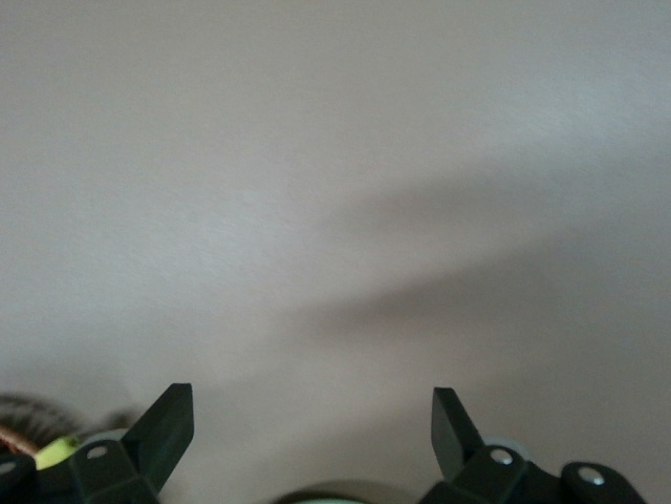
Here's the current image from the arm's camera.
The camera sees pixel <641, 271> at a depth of 283 mm.
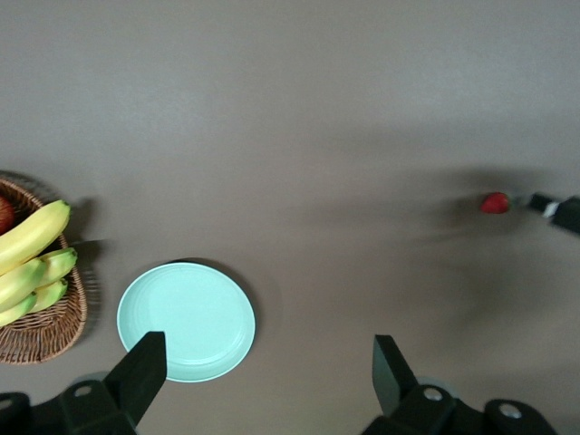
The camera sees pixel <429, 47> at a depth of 450 mm.
